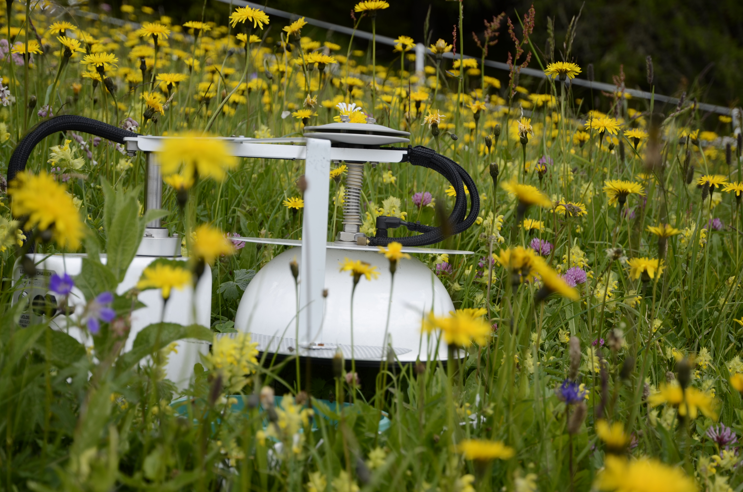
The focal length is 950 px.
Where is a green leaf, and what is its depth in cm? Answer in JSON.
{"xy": [160, 341], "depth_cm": 70.8}
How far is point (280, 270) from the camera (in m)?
0.921
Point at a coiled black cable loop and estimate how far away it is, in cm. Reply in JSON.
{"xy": [55, 128], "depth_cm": 88.0}
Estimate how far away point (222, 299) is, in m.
1.092
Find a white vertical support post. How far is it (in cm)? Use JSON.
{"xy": [314, 239], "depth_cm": 84.9}
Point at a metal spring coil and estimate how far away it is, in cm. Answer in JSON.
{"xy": [353, 198], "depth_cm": 96.5}
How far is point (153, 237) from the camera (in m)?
0.865
